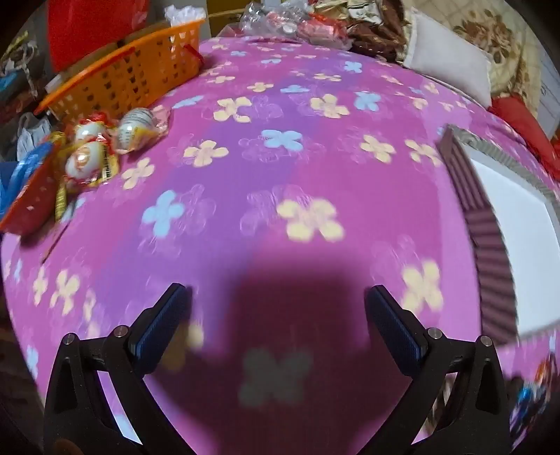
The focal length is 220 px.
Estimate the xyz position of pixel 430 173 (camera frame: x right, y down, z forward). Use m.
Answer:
(0.153, -0.055, 0.171)

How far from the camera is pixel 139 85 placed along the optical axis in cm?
21.9

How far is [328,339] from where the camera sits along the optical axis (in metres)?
0.10

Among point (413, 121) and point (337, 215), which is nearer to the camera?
point (337, 215)

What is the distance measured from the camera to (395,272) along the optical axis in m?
0.12

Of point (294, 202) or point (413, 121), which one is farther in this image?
point (413, 121)

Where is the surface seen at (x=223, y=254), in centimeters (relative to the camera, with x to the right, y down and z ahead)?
(-3.3, 1.6, 12.9)

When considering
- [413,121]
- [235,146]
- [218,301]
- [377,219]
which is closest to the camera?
[218,301]

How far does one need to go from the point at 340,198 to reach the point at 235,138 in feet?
0.37

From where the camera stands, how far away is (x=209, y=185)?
0.518 ft

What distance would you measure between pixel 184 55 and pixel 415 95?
1.414ft

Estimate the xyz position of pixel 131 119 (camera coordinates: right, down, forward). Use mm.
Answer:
(-147, -111, 161)

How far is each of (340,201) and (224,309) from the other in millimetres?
106

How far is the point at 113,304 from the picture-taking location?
0.11 metres

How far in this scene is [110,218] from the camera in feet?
0.47

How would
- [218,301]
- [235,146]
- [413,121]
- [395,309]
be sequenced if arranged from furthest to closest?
1. [413,121]
2. [235,146]
3. [218,301]
4. [395,309]

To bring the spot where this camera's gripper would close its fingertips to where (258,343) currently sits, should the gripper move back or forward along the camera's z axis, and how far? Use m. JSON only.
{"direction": "back", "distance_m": 0.029}

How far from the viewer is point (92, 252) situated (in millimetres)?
126

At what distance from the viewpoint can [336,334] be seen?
10.4 centimetres

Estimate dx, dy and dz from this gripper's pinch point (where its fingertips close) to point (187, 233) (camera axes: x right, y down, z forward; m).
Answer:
(-0.060, -0.032, 0.006)

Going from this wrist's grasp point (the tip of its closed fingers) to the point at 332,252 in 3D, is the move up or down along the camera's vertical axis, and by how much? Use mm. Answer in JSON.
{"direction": "up", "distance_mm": 21}

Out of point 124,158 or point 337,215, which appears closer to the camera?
point 337,215

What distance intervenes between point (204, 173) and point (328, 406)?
0.18 m

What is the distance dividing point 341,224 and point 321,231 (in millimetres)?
15

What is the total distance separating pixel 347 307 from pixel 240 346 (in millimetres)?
62

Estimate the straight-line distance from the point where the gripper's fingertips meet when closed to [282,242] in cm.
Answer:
2.7

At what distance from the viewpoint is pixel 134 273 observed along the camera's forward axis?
0.12 meters
